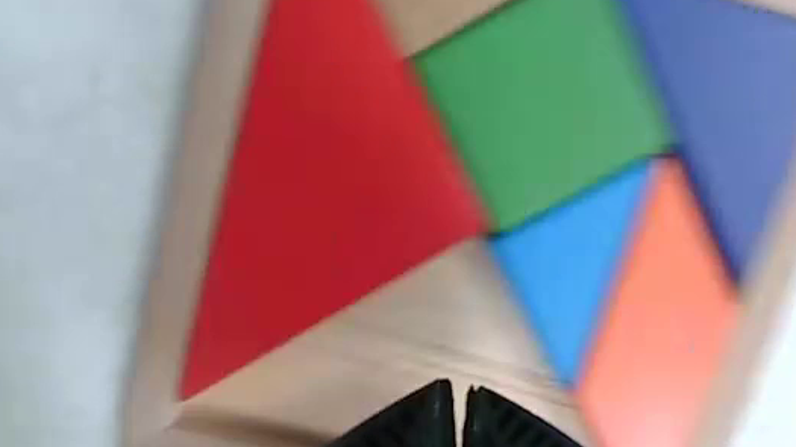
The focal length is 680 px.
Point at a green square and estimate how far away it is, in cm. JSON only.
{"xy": [545, 99], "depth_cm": 12.3}
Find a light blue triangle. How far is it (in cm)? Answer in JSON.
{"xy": [558, 259], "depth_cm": 12.8}
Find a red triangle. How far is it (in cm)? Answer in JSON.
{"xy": [346, 191], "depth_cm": 13.0}
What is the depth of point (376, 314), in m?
0.139
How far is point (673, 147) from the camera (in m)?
0.125
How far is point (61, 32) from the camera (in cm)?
13.0
